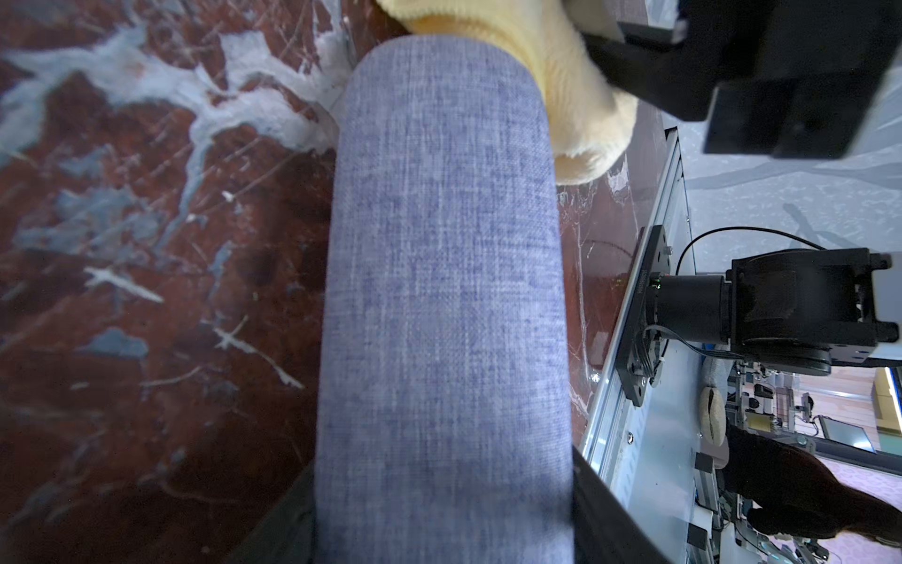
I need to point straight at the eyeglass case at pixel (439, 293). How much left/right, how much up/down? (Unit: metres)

left 0.002 m; up 0.054 m

